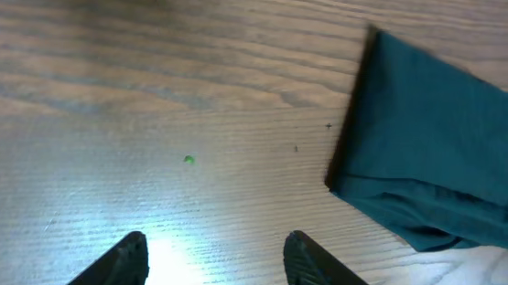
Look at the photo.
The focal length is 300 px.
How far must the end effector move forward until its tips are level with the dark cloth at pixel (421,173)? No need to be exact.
17 cm.
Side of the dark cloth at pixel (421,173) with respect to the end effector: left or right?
Right.
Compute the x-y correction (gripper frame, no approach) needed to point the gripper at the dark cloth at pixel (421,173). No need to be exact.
Right: 20 cm, then down: 8 cm.
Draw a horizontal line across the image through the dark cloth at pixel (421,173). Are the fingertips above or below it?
Below.
